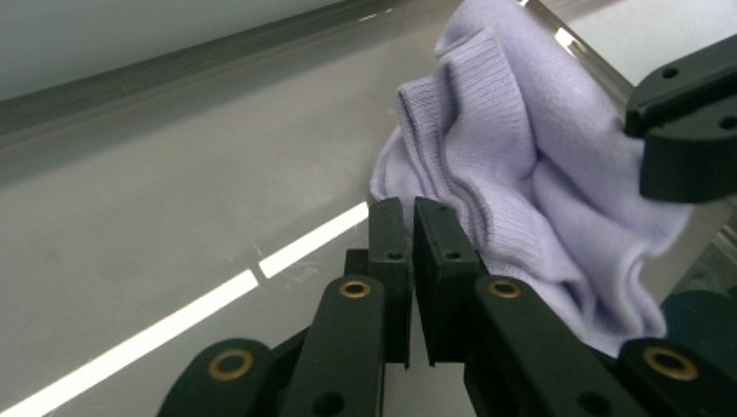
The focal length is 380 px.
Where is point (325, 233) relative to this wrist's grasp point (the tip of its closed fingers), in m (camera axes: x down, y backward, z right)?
(0.000, -0.004, -0.023)

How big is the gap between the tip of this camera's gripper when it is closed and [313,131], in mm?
50

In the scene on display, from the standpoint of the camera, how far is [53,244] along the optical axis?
3.93 inches

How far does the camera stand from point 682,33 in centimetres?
22.1

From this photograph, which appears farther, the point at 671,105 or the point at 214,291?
the point at 214,291

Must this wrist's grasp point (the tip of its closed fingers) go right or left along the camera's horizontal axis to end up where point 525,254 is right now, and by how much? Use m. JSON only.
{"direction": "right", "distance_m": 0.030}

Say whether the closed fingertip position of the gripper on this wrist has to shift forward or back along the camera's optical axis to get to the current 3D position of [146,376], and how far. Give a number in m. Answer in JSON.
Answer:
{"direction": "back", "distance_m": 0.022}

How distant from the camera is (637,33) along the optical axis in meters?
0.210

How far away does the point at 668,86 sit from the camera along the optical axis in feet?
0.238

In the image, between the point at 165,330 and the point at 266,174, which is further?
the point at 266,174

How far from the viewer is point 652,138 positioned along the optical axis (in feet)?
0.244

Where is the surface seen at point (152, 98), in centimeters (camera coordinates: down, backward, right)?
(-3.7, -12.6, -7.3)

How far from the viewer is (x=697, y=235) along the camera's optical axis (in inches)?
5.88

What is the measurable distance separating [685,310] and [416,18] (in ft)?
0.520

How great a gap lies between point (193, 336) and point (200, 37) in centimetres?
9.9

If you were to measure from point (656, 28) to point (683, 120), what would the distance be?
0.650 feet

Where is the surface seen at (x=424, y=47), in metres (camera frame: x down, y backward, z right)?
(-0.071, -0.166, 0.025)

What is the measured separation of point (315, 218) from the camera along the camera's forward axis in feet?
0.391

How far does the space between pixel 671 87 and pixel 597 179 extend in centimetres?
2.7

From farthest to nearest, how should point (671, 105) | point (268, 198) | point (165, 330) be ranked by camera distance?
point (268, 198)
point (165, 330)
point (671, 105)

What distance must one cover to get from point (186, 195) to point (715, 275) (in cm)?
19.1

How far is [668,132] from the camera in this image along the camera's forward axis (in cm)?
7.4

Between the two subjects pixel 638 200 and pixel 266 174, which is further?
pixel 266 174

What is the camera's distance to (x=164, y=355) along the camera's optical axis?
94mm

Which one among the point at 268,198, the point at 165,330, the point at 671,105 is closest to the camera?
the point at 671,105

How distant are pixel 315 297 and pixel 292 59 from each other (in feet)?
0.306

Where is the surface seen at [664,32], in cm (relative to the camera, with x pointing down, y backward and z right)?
(-10.3, -21.7, 17.1)
